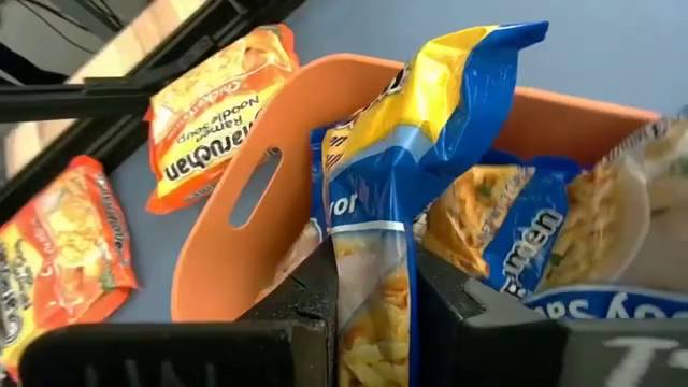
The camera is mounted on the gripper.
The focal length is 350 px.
### Guess how far the red-orange packet seen at 59,253 is from the lens.
266 mm.

### Could you work out the distance between the orange packet seen at 209,112 and the yellow-and-blue packet seen at 415,161?
213 mm.

### how about the orange packet seen at 209,112, is it farther than 530 mm from the camera
No.

### Which sits in front relative to the camera, the orange tray seen at 231,231 or the yellow-and-blue packet seen at 415,161?
The yellow-and-blue packet.

### Camera distance of the point at 544,286?
111 mm.

